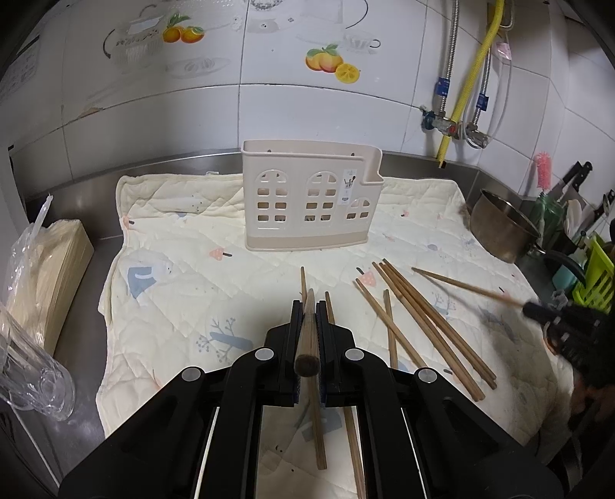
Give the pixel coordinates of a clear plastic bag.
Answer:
[27, 307]

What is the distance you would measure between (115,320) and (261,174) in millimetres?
248

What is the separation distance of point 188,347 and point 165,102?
0.339 m

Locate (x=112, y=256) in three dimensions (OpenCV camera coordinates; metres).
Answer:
(-0.324, 0.015, 0.288)

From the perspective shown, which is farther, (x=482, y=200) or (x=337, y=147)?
(x=482, y=200)

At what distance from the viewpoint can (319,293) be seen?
11.18 inches

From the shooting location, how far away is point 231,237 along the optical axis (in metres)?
0.341

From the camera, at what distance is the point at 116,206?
0.295m

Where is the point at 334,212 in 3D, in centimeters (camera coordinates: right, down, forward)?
(3.4, -4.8, 31.6)

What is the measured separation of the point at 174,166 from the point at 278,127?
6.97 inches

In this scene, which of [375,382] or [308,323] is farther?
[308,323]

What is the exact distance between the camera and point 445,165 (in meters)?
0.479

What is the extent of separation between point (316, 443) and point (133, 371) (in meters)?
0.186

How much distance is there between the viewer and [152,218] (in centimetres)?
31.4

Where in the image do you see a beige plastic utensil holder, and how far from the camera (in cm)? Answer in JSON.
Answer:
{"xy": [307, 195], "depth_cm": 28.8}

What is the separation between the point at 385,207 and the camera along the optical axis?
0.458 metres

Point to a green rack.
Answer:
(595, 276)

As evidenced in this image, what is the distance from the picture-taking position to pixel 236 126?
327 millimetres

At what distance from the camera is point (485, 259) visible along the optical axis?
378 millimetres

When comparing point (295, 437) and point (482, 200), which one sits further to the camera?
point (482, 200)

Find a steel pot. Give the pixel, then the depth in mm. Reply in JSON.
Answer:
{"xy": [499, 227], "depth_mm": 357}

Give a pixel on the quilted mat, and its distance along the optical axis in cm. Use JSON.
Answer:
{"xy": [184, 276], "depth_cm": 27.1}
